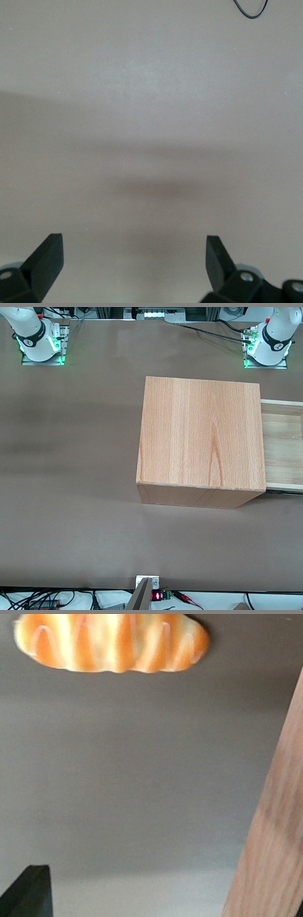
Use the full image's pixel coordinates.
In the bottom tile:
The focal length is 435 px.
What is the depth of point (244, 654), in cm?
36.8
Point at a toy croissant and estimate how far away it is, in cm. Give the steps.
Position in the image: (111, 631)
Endpoints: (13, 629), (205, 629)
Span in pixels = 205 − 13 = 192 px
Real span ≈ 13.5 cm
Depth = focal length × real span / span in pixels = 435 × 13.5 / 192 = 30.6 cm
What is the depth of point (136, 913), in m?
0.482
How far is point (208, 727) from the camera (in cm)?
39.2
